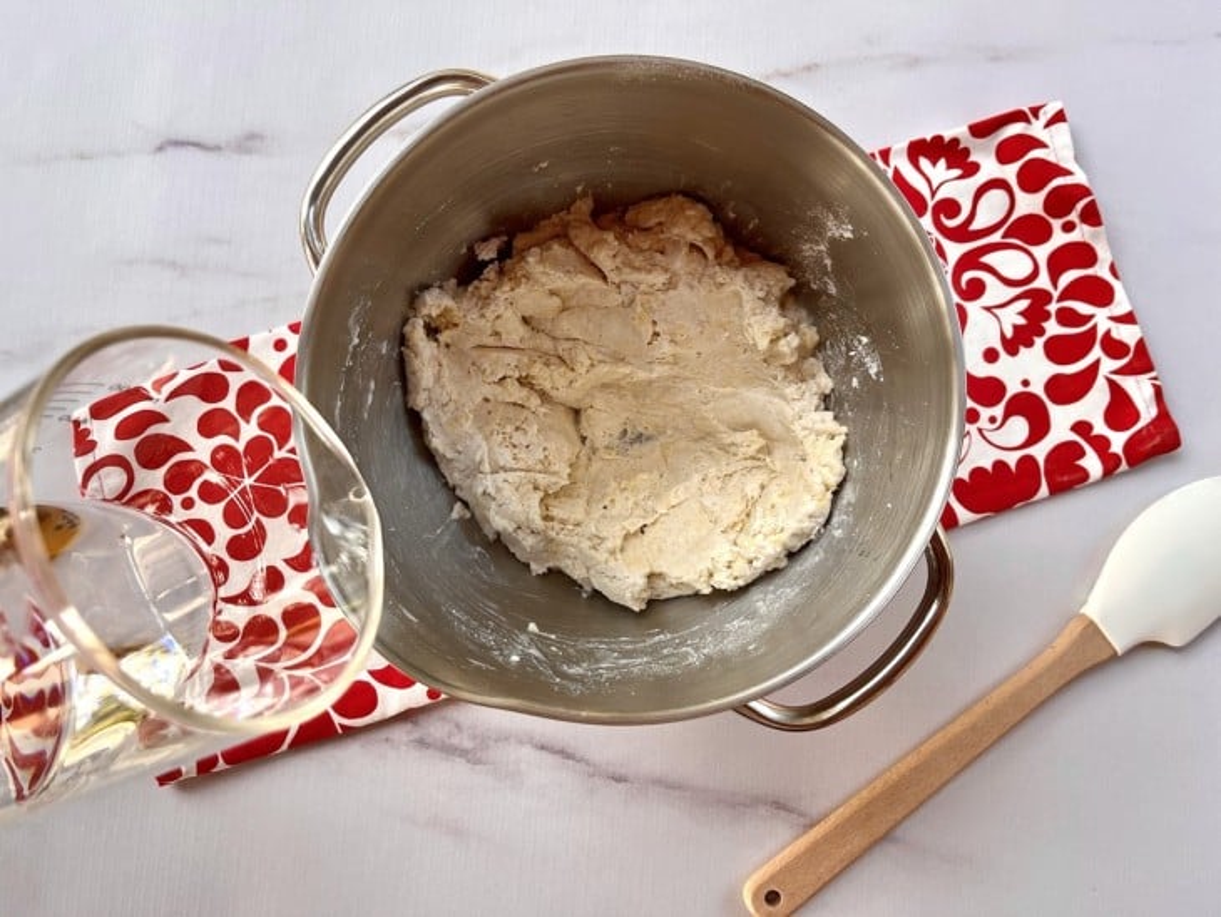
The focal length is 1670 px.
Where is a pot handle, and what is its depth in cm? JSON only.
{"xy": [880, 665], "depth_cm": 59.8}
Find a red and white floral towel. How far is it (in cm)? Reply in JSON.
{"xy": [1011, 338], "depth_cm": 67.2}
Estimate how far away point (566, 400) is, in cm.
63.3
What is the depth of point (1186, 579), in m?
0.665
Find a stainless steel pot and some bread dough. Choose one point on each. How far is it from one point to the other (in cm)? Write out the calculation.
Stainless steel pot: at (770, 213), depth ~ 62.8 cm
Bread dough: at (629, 404), depth ~ 63.7 cm
Difference across the image ~ 8.9 cm
Depth difference = 63.7 - 62.8 = 0.9 cm
Straight-line distance = sqrt(difference across the image**2 + depth difference**2) = sqrt(8.9**2 + 0.9**2) = 8.9 cm
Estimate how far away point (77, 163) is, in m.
0.678
